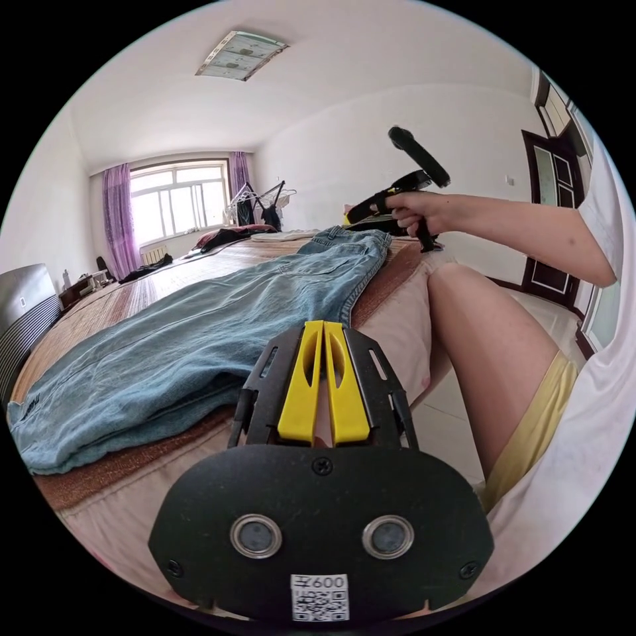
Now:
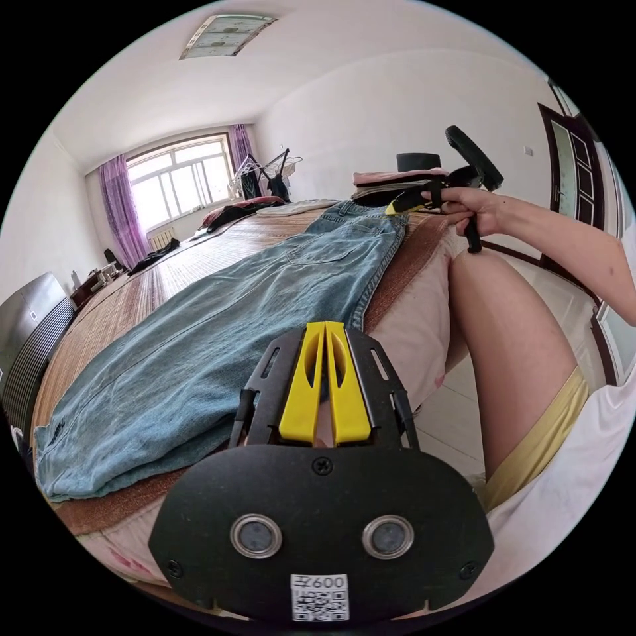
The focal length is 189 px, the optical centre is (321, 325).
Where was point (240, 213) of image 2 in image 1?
[234, 237]
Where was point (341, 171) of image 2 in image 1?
[332, 206]
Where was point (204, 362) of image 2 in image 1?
[198, 345]
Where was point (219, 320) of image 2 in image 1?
[215, 314]
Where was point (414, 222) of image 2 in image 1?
[397, 246]
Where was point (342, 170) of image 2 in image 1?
[333, 204]
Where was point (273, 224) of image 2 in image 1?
[267, 247]
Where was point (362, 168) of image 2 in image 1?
[351, 201]
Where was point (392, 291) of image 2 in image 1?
[377, 296]
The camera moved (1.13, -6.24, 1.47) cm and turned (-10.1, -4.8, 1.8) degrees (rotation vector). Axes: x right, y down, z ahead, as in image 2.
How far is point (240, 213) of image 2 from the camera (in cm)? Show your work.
Same point in image 1: (234, 237)
Lens distortion: too large to triangulate
Estimated depth ~ 139.4 cm
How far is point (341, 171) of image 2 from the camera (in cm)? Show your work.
Same point in image 1: (332, 206)
Lens distortion: too large to triangulate
Estimated depth ~ 253.3 cm
